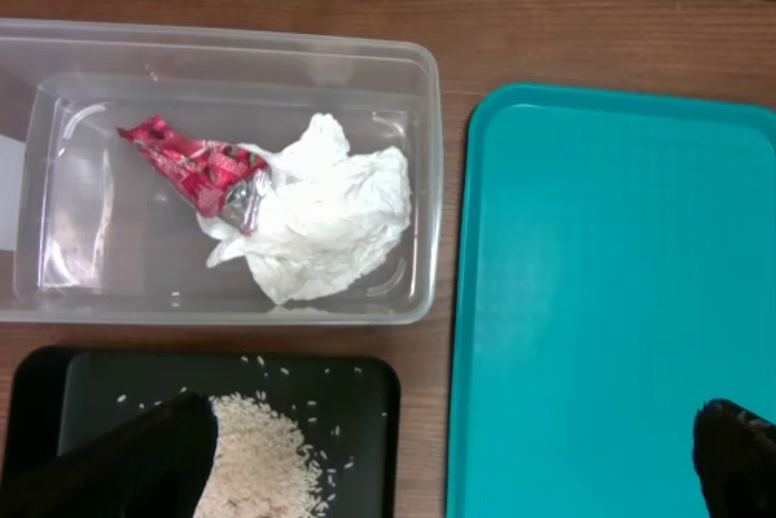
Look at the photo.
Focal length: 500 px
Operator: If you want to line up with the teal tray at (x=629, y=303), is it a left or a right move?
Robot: right
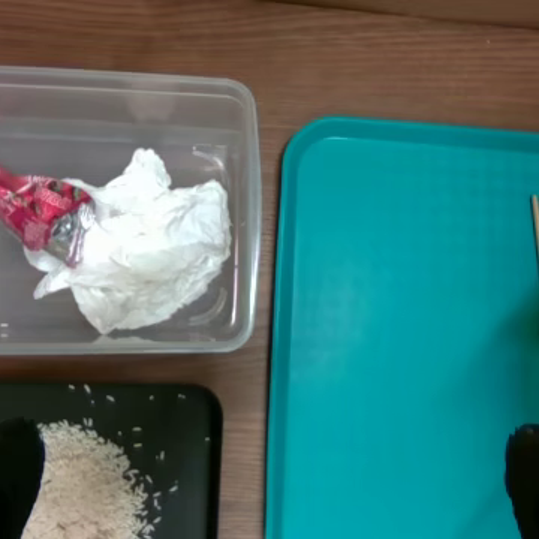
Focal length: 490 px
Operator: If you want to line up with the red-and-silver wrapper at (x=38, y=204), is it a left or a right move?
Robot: left
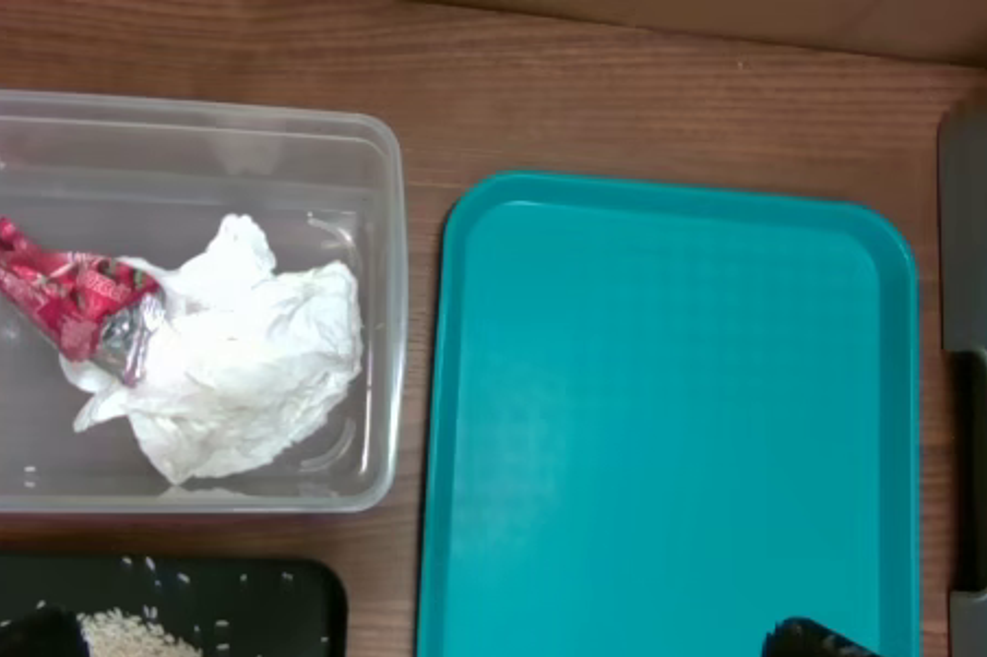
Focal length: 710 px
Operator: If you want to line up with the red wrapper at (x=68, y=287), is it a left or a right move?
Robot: left
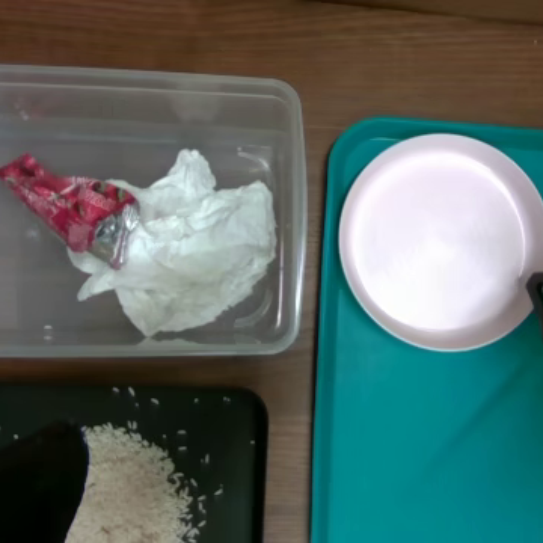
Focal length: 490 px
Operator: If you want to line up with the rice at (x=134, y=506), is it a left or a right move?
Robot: left
